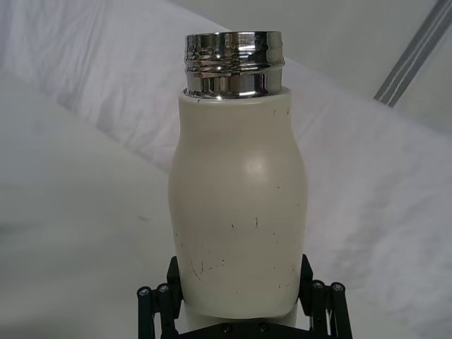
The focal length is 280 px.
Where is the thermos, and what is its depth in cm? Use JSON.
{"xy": [239, 219], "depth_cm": 11.7}
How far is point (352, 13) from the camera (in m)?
0.648
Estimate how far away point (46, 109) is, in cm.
58.8
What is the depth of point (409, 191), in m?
0.493
